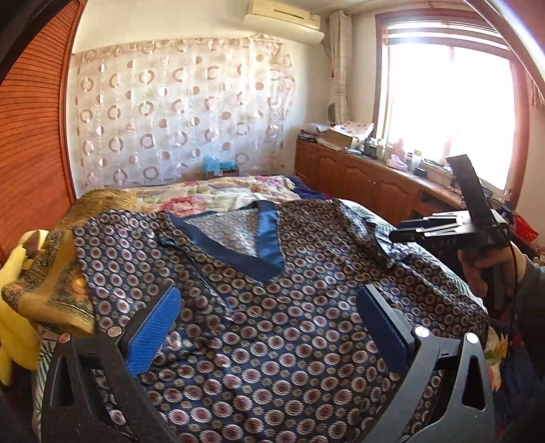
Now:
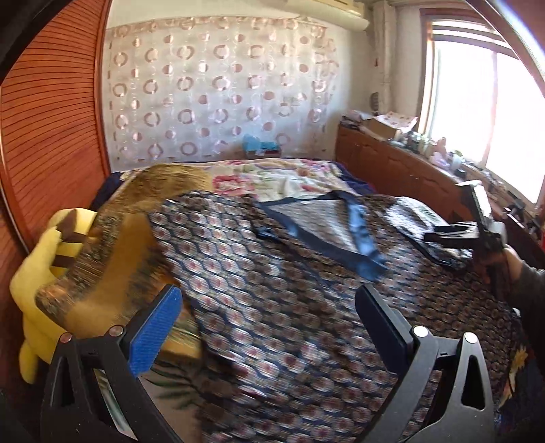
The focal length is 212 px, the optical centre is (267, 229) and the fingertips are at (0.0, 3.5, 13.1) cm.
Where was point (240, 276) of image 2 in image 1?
[136, 276]
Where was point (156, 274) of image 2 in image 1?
[73, 271]
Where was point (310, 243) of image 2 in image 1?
[209, 249]
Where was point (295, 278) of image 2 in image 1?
[184, 279]
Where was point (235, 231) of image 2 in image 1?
[140, 241]
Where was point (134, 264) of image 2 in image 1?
[63, 266]
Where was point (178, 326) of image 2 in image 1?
[79, 306]
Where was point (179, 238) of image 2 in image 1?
[91, 245]
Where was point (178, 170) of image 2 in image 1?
[108, 193]
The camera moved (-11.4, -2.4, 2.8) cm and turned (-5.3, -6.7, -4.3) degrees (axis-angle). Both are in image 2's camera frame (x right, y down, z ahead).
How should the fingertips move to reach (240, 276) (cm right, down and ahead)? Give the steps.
Match in image 1: (136, 276)
Lens distortion: too large to triangulate
Depth by eye ≈ 22.4 cm
Right of the camera = (x − centre x) × depth ÷ focal length = (240 − 267) × 22.4 ÷ 212 = -2.9 cm
Down from the camera = (y − centre y) × depth ÷ focal length = (276 − 229) × 22.4 ÷ 212 = 5.0 cm
From the fingertips = (right, down, depth) − fingertips = (-2.9, 5.0, 22.4) − (0.0, 3.5, 13.1) = (-2.9, 1.5, 9.3) cm
Would closing now pinch that exact spot? no
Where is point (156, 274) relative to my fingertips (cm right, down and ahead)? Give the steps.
Match in image 1: (73, 271)
Lens distortion: too large to triangulate
Depth by eye ≈ 17.0 cm
Right of the camera ≈ -10.0 cm
Down from the camera ≈ 4.1 cm
From the fingertips = (right, down, depth) − fingertips = (-10.0, 4.1, 17.0) − (0.0, 3.5, 13.1) = (-10.0, 0.6, 3.9) cm
Would closing now pinch that exact spot? no
